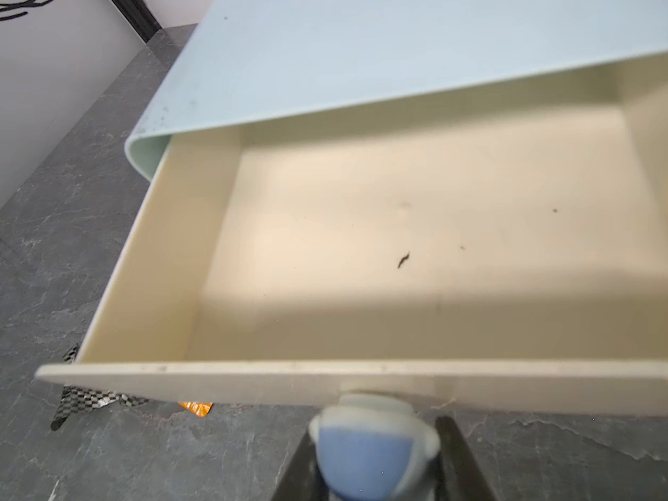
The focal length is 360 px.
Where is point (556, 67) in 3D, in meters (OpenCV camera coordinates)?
(0.053, -0.041, 0.077)

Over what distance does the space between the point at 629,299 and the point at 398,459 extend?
0.078m

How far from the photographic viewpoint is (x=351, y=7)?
0.122 metres

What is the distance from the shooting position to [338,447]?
74mm

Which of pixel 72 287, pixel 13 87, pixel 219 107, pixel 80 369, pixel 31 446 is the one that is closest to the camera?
pixel 80 369

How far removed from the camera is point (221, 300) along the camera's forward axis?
0.144 metres

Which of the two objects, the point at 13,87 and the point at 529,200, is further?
the point at 13,87

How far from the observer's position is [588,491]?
6.30 inches

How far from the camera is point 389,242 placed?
0.424ft

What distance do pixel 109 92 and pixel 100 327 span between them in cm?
57.5

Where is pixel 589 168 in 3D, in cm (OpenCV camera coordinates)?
(8.6, -2.6, 10.9)

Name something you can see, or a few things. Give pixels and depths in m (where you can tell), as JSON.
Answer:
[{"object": "top drawer", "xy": [433, 370]}, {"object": "round blue knob", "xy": [367, 466], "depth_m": 0.071}]

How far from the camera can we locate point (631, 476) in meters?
0.156

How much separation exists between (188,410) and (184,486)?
0.135ft

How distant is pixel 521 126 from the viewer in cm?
12.3

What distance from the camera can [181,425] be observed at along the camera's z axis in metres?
0.260

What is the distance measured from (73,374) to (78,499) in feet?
0.743

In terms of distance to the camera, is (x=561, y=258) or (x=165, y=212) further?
(x=165, y=212)
